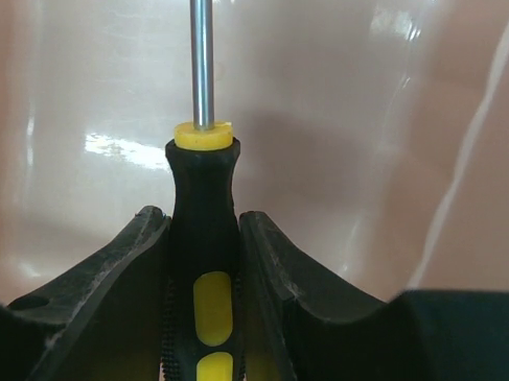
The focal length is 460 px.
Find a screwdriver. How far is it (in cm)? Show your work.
Position in the image: (202, 351)
Opposite edges: (168, 160), (236, 160)
Size in pixels = 236 − 168 = 68 px
True size ≈ 1.9 cm
Depth = focal length × true size / size in pixels = 460 × 1.9 / 68 = 12.9 cm
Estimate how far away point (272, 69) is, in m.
0.18
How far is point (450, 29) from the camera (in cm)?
17.1
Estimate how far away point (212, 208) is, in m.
0.12
